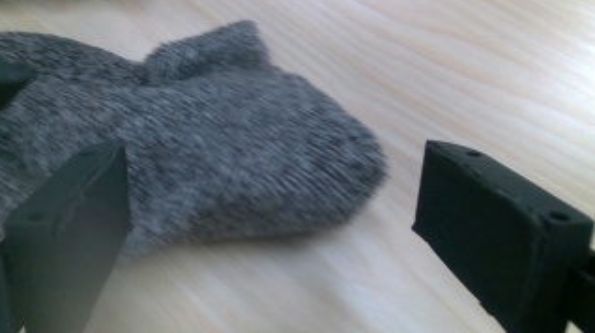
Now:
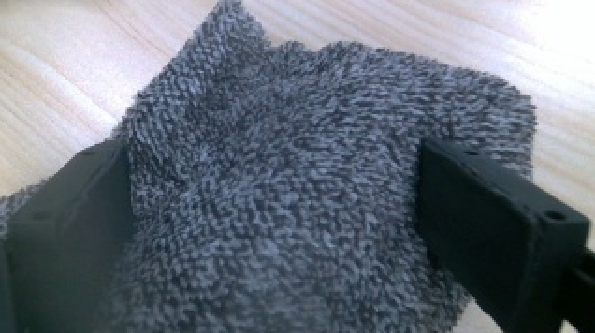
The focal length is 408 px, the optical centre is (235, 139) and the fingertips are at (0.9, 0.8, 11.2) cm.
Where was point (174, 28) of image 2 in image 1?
[179, 34]
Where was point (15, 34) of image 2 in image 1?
[69, 28]
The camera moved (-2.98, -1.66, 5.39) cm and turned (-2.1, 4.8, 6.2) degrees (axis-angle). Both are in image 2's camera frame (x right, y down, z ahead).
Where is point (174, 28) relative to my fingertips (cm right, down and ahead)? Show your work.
Match in image 1: (179, 34)
Lens distortion: small
With the camera's turn undone = (179, 34) rotated by (2.1, -4.8, -6.2) degrees = (131, 25)
Parallax in x = 131 − 174 = -43 px
Pixels from centre = 131 − 235 = -104 px
Depth = (focal length × move right − pixels from centre × move ahead) / parallax = (408 × (-2.98) − (-104) × 5.39) / (-43) = (-1215.84 − (-560.56)) / (-43) = -655.28 / (-43) = 15.2 cm
Right of the camera = (x − centre x) × depth / focal length = (174 − 235) × 15.2 / 408 = -2.3 cm
Down from the camera = (y − centre y) × depth / focal length = (28 − 139) × 15.2 / 408 = -4.1 cm
From the fingertips = (right, down, depth) − fingertips = (-2.3, -4.1, 15.2) − (0.9, 0.8, 11.2) = (-3.2, -4.9, 4.0) cm
Between the fingers? no
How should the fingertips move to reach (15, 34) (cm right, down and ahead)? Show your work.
Match in image 1: (69, 28)
Lens distortion: small
With the camera's turn undone = (69, 28) rotated by (2.1, -4.8, -6.2) degrees = (13, 28)
Parallax in y = 28 − 34 = -6 px, too small to triangulate
Depth ≈ 14.6 cm
Right of the camera = (x − centre x) × depth / focal length = (15 − 235) × 14.6 / 408 = -7.9 cm
Down from the camera = (y − centre y) × depth / focal length = (34 − 139) × 14.6 / 408 = -3.8 cm
From the fingertips = (right, down, depth) − fingertips = (-7.9, -3.8, 14.6) − (0.9, 0.8, 11.2) = (-8.8, -4.6, 3.4) cm
Between the fingers? no
